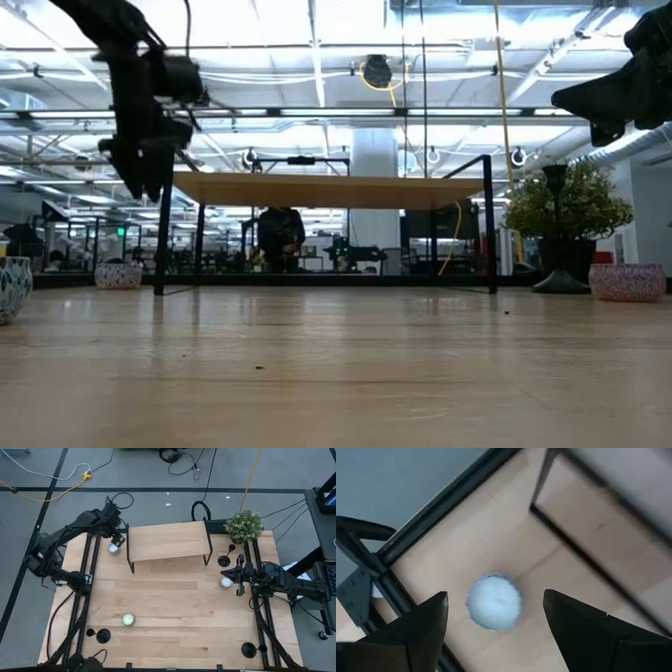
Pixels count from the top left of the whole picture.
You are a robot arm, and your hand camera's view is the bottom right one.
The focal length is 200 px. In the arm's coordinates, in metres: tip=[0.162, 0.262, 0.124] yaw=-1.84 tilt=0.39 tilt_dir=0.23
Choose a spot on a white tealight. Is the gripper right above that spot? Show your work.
White tealight: at (492, 602)
Spot straight below the gripper: (505, 579)
Error right in the image ≈ -0.012 m
Error up in the image ≈ -0.024 m
Image right, in the arm's axes = (cos(yaw), sin(yaw)) = (cos(-1.84), sin(-1.84)) = (-0.266, -0.964)
Image up, in the arm's axes = (-sin(yaw), cos(yaw)) = (0.964, -0.266)
Move = error right × image right + error up × image up = -0.012 × (-0.266, -0.964) + (-0.024) × (0.964, -0.266) = (-0.020, 0.018) m
Goal = tip + move = (0.162, 0.262) + (-0.020, 0.018) = (0.142, 0.280) m
Distance to move = √((-0.020)² + 0.018²) = 0.027 m
Lined up (within 0.02 m)? 0.027 ≥ 0.02, so no
